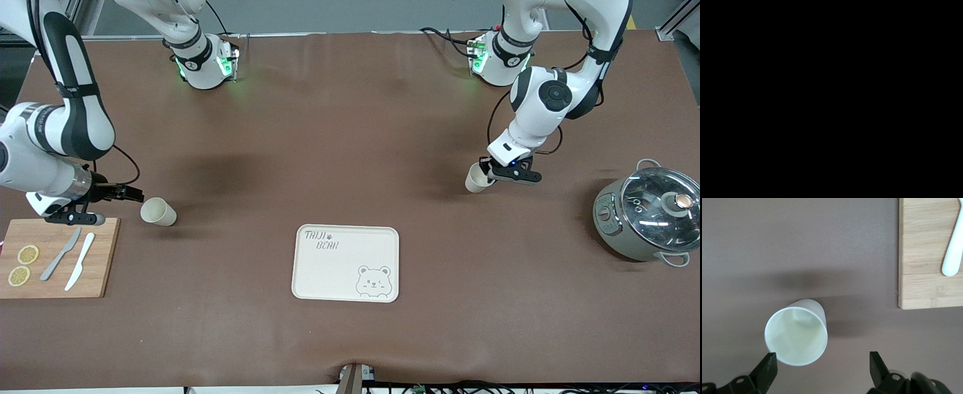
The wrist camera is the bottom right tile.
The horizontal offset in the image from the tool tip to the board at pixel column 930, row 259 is 0.15 m to the right.
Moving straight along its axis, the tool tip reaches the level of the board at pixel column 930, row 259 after 0.07 m.
